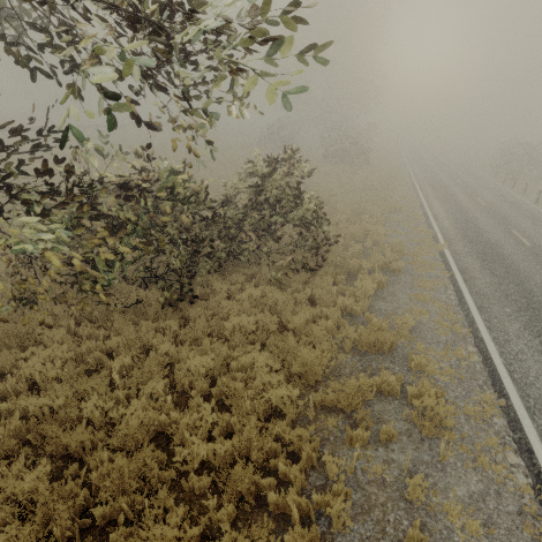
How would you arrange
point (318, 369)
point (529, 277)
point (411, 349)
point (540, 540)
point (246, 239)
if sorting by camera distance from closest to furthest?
1. point (540, 540)
2. point (318, 369)
3. point (411, 349)
4. point (246, 239)
5. point (529, 277)

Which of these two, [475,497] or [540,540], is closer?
[540,540]

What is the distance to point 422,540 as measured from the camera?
14.8 feet

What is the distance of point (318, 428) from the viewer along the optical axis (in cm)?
622

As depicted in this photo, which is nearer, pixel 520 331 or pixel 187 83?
pixel 187 83

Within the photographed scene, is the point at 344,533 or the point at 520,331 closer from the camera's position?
the point at 344,533

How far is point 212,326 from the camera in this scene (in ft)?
28.8

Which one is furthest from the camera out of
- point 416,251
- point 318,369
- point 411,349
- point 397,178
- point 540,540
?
point 397,178

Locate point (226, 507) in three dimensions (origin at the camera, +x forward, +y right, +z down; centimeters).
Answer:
(493, -54, 302)

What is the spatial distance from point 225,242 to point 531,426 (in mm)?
8096

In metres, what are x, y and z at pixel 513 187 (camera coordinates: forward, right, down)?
(28.07, 19.75, -6.83)

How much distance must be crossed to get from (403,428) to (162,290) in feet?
19.8

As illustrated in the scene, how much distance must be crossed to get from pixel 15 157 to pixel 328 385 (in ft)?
86.2

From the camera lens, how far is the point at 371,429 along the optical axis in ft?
20.2

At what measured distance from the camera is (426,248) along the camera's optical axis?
14.4 metres

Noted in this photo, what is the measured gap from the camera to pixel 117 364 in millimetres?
6757

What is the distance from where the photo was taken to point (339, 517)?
4.88m

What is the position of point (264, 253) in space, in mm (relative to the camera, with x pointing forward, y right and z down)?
(11889, -155, -608)

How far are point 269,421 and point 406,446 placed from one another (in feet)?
7.53

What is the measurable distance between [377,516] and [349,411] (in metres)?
1.77
